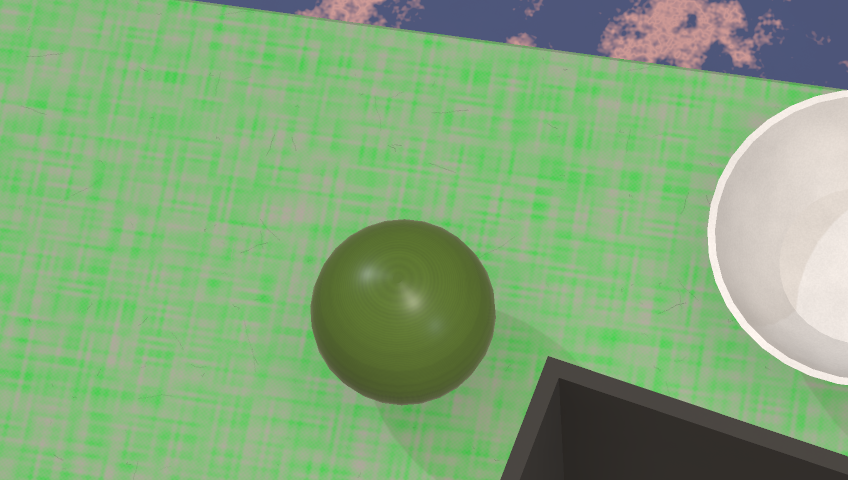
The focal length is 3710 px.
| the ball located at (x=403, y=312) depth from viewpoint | 1.42 meters |
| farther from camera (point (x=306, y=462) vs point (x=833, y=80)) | point (x=833, y=80) |
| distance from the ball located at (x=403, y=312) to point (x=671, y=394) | 0.13 meters |
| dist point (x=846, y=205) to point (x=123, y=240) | 0.29 meters |
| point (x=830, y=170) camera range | 1.50 meters |
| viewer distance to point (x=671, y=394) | 1.48 meters |
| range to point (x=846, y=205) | 1.50 meters |
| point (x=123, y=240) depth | 1.51 meters |
